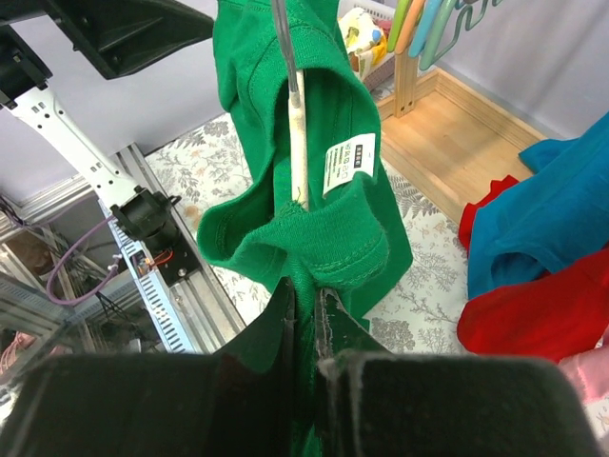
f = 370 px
Depth comparison between the surface at x=225, y=188 and the surface at x=409, y=347: which is farther?
the surface at x=225, y=188
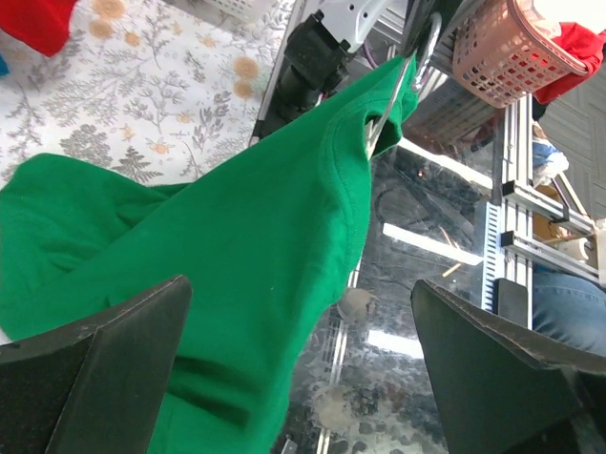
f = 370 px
Depth comparison between the surface at x=549, y=357 and the surface at x=493, y=79: which is farther?
the surface at x=493, y=79
